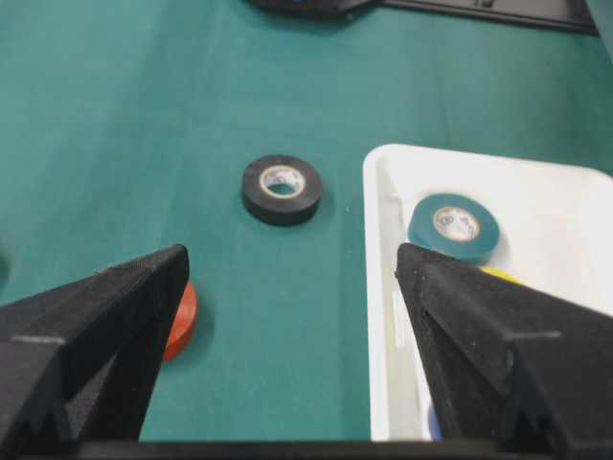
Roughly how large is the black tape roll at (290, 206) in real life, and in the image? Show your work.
Physical size ~ 6.3 cm
Opposite edges: (242, 190), (321, 190)
Size in pixels = 321 - 242 = 79 px
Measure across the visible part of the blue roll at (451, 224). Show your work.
Physical size ~ 6.9 cm
Opposite edges: (413, 211), (498, 241)
Size in pixels = sqrt((498 - 413)**2 + (241 - 211)**2) = 90 px
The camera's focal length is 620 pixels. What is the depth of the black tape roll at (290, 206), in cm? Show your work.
Distance from the camera = focal length * physical size / size in pixels = 620 * 6.3 / 79 = 49.4 cm
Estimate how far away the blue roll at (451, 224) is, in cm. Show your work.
Distance from the camera = focal length * physical size / size in pixels = 620 * 6.9 / 90 = 47.5 cm
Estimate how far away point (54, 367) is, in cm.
8.9
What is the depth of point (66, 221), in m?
0.465
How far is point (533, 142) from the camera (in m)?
0.605
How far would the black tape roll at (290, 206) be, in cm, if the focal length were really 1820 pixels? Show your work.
Distance from the camera = focal length * physical size / size in pixels = 1820 * 6.3 / 79 = 145.1 cm
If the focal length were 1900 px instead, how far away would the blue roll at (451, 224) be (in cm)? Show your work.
Distance from the camera = focal length * physical size / size in pixels = 1900 * 6.9 / 90 = 145.7 cm
